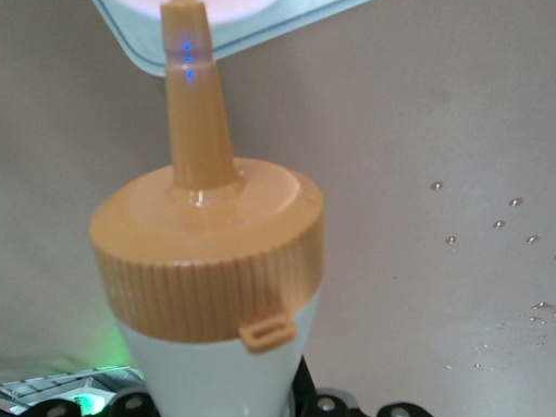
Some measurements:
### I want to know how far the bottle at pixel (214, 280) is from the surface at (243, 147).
approx. 23.4 cm

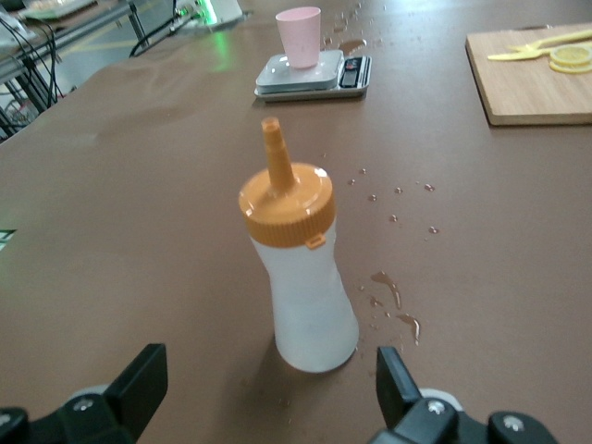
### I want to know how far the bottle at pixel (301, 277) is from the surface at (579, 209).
approx. 32.6 cm

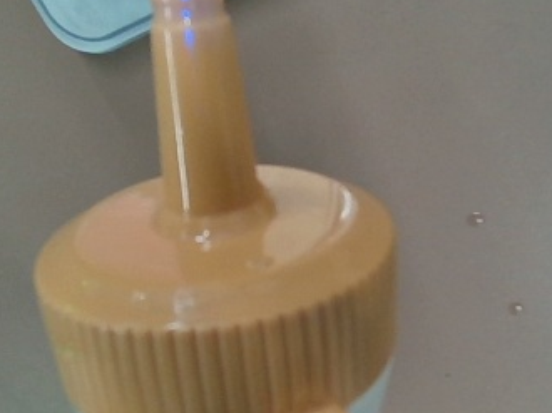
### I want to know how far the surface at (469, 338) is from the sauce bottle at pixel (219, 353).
approx. 35.8 cm

